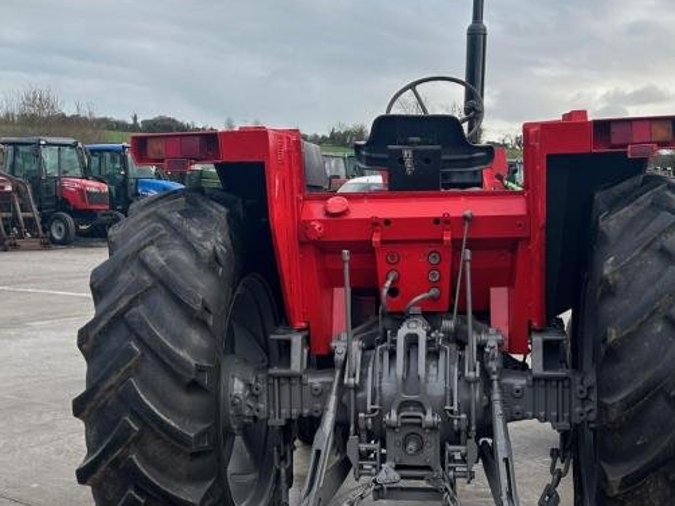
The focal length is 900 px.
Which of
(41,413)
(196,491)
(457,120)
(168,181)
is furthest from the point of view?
(168,181)

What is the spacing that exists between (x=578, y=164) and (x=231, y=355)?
1.53 meters

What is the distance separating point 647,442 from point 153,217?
190cm

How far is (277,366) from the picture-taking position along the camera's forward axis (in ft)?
12.1

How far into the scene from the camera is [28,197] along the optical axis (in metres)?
22.1

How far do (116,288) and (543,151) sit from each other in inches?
61.7

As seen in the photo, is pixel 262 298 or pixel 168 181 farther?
pixel 168 181

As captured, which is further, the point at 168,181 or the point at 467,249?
the point at 168,181

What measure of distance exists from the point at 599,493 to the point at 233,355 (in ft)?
4.74

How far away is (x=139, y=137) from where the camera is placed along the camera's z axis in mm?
3730

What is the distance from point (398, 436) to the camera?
3252 millimetres

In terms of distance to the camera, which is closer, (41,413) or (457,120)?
(457,120)

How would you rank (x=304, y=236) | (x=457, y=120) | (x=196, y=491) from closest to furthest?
1. (x=196, y=491)
2. (x=304, y=236)
3. (x=457, y=120)

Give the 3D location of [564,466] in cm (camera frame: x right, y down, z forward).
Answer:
(90, 85, 352)

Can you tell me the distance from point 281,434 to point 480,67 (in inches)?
109

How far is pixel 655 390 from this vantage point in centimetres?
271

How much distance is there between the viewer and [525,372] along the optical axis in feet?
11.4

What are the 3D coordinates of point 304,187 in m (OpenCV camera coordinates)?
(-0.13, -0.27, 3.79)

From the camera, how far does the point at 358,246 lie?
3669mm

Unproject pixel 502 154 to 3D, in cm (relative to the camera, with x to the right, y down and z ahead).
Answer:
(96, -57, 524)

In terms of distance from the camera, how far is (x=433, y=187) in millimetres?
4503

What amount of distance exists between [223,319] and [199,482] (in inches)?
22.9

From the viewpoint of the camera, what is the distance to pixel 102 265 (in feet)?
11.2
